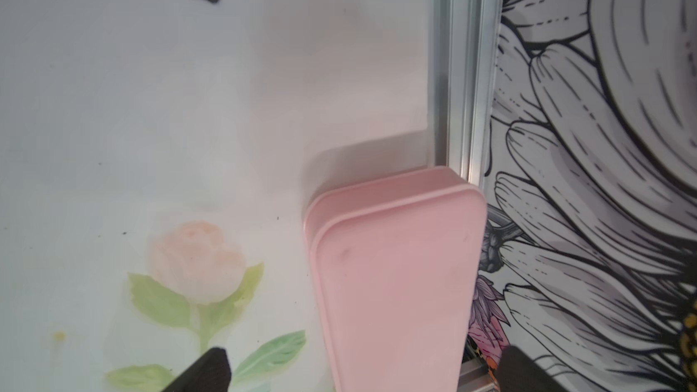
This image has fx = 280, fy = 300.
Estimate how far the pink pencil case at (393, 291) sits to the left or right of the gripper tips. 1.5 centimetres right
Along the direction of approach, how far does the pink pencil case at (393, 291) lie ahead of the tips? 4.5 centimetres
